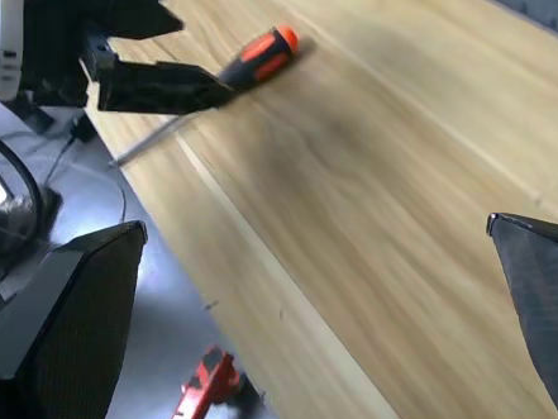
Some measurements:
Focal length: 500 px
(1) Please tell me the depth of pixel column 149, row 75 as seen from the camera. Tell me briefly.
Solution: The distance between the lens and pixel column 149, row 75 is 25.7 centimeters.
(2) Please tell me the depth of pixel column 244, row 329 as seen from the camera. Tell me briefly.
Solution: The distance between the lens and pixel column 244, row 329 is 30.5 centimeters.
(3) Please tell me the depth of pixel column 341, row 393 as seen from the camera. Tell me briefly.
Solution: The distance between the lens and pixel column 341, row 393 is 27.3 centimeters.
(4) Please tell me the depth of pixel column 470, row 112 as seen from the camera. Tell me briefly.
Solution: The distance between the lens and pixel column 470, row 112 is 32.5 centimeters.
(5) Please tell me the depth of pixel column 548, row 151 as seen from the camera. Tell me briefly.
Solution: The distance between the lens and pixel column 548, row 151 is 29.6 centimeters.
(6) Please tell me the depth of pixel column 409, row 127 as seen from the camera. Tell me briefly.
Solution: The distance between the lens and pixel column 409, row 127 is 33.3 centimeters.
